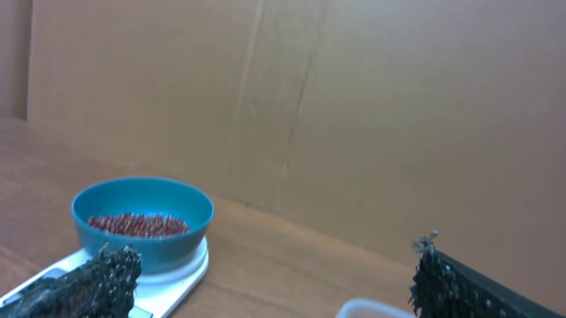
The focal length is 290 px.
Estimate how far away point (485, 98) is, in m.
0.500
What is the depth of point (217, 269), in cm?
43.7
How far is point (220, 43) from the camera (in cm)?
63.4
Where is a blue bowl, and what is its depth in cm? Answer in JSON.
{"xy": [148, 195], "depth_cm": 44.0}
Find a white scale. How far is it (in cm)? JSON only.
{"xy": [164, 288], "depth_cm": 34.6}
